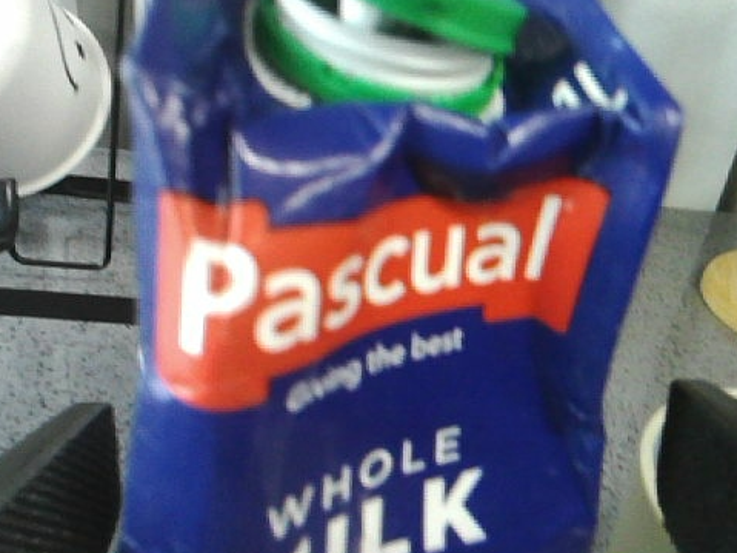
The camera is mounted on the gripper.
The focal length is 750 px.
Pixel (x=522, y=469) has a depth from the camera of 9.4 centimetres.
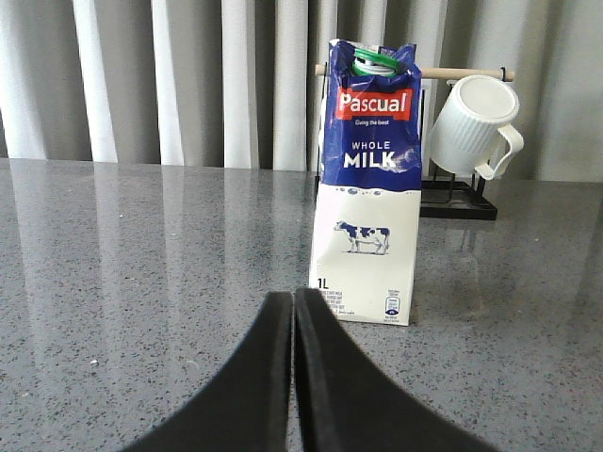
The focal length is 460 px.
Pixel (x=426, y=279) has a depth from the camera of 41.8 centimetres.
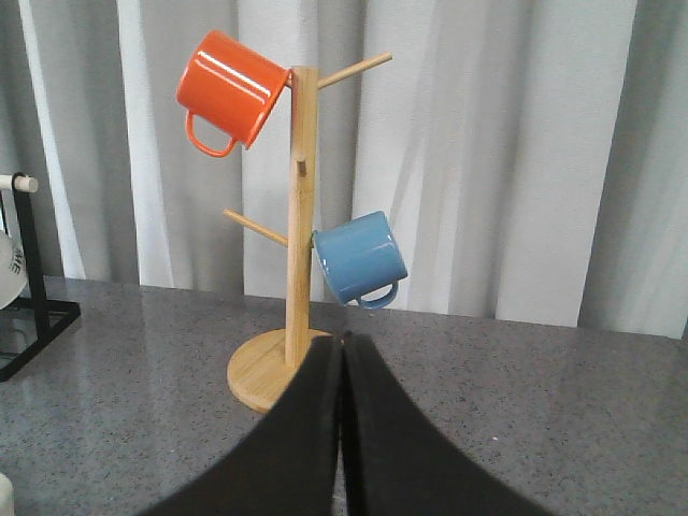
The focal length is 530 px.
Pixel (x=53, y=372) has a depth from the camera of 51.3 centimetres.
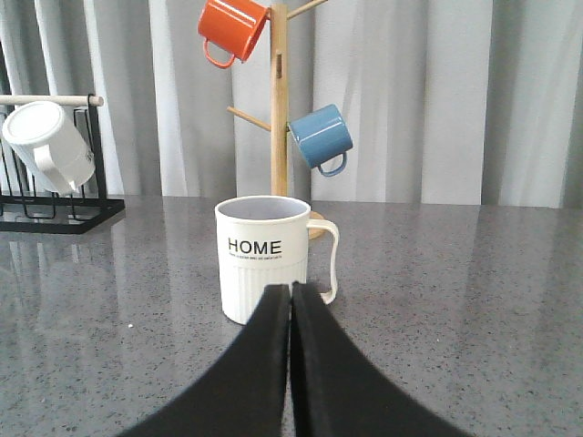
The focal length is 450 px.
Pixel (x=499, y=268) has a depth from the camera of 50.6 centimetres.
